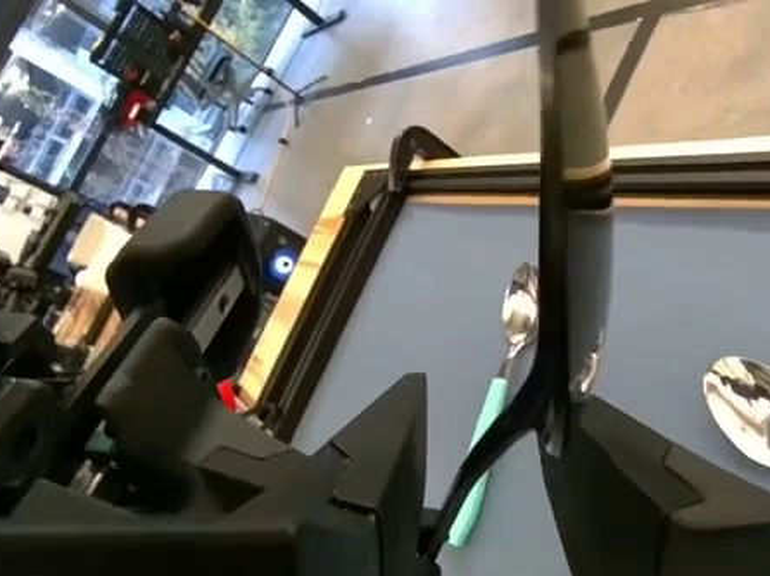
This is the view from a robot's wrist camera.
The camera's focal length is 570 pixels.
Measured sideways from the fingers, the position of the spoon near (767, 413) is 0.136 metres to the right.
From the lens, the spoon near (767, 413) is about 0.253 metres away.
